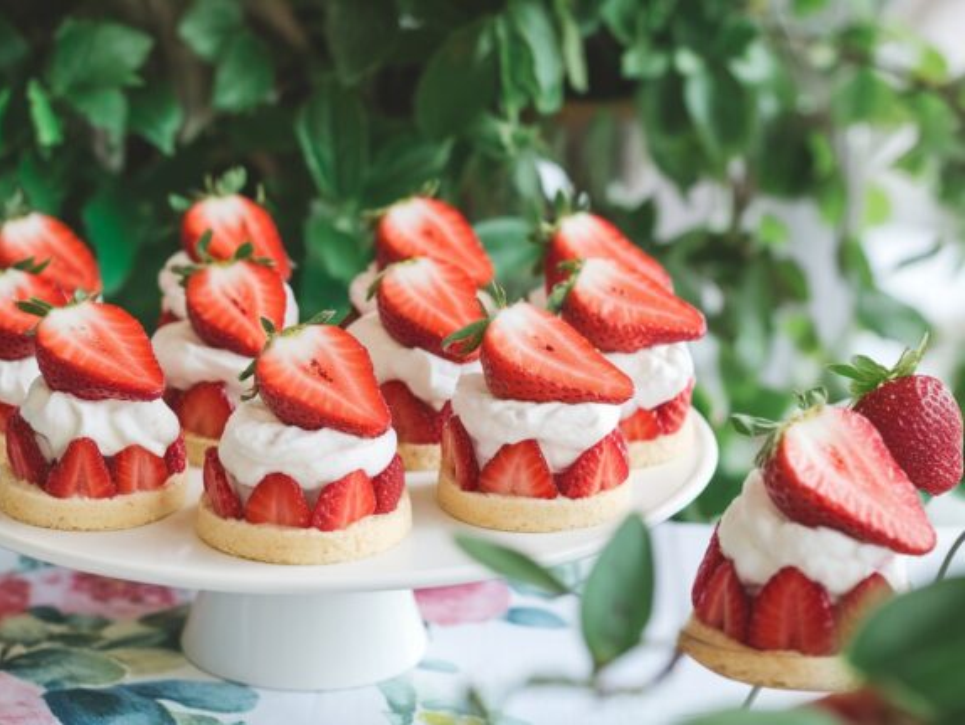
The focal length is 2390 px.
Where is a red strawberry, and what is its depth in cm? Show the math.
Pixel: (844, 480)
Opposite edges: (775, 433), (932, 544)
Size in the image = √((932 − 775)² + (544 − 433)²) = 192 px
Actual size ≈ 5.3 cm
Distance = focal length × actual size / size in the image = 2390 × 5.3 / 192 = 66.0 cm
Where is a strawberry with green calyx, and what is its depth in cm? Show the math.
Pixel: (910, 416)
Opposite edges: (864, 355), (955, 485)
Size in the image = √((955 − 864)² + (485 − 355)²) = 159 px
Actual size ≈ 4.7 cm
Distance = focal length × actual size / size in the image = 2390 × 4.7 / 159 = 70.6 cm
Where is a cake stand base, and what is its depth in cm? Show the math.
Pixel: (305, 638)
Opposite edges: (182, 638), (426, 638)
Size in the image = 426 − 182 = 244 px
Actual size ≈ 7.9 cm
Distance = focal length × actual size / size in the image = 2390 × 7.9 / 244 = 77.4 cm
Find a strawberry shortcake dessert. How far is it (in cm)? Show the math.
Pixel: (306, 458)
Opposite edges: (286, 562), (332, 325)
Size in the image = √((332 − 286)² + (562 − 325)²) = 241 px
Actual size ≈ 7.3 cm
Distance = focal length × actual size / size in the image = 2390 × 7.3 / 241 = 72.4 cm
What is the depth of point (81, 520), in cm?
74.7
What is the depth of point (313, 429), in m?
0.726
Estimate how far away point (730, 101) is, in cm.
102.3
